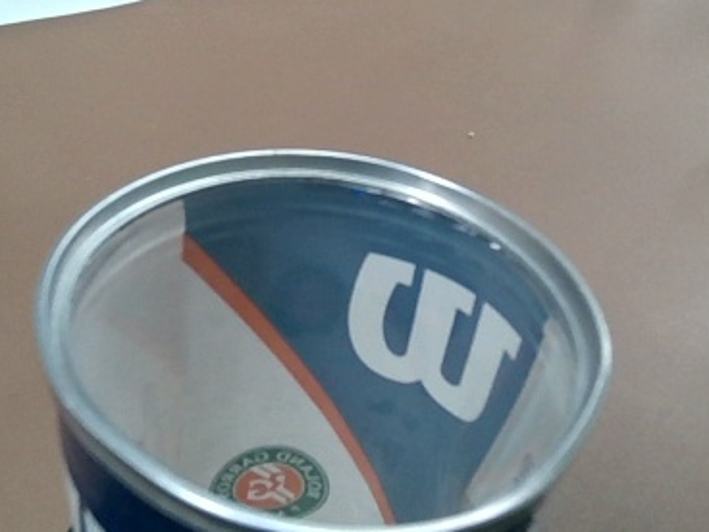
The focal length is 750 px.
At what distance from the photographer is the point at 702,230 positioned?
0.502 metres

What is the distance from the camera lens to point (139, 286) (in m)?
0.136

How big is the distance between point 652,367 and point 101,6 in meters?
0.492

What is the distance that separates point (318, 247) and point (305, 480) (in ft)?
0.189

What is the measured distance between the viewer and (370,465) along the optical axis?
16.8cm

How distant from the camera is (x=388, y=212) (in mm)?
146

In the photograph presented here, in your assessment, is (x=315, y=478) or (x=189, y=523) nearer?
(x=189, y=523)

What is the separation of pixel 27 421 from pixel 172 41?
0.348 metres

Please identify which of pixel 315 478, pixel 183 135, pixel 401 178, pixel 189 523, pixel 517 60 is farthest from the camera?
pixel 517 60

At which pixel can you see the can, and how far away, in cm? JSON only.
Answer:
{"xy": [320, 423], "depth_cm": 16.8}

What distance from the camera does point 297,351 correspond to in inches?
6.28

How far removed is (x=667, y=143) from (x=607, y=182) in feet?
0.310

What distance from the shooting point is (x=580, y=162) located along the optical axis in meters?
0.540

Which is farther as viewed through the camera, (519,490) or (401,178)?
(401,178)

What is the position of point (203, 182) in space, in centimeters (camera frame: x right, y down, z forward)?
(-2.8, -1.6, 14.0)

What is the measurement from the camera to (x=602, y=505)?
0.330 m

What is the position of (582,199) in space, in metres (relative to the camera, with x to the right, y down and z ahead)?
(0.154, -0.045, 0.505)

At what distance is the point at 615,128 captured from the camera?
58.7 cm
